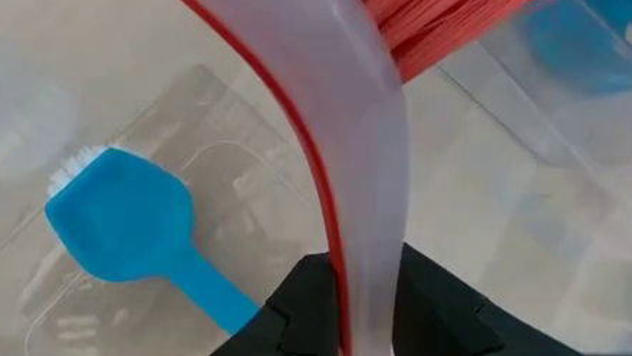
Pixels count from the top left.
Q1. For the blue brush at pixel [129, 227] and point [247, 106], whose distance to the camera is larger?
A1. point [247, 106]

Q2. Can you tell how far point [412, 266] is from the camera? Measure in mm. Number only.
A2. 90

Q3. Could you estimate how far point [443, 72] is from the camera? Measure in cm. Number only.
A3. 21.6

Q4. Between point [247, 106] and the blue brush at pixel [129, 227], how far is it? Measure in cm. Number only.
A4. 6.7

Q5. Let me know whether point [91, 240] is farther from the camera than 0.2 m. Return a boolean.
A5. False

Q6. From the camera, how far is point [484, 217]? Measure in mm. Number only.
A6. 215

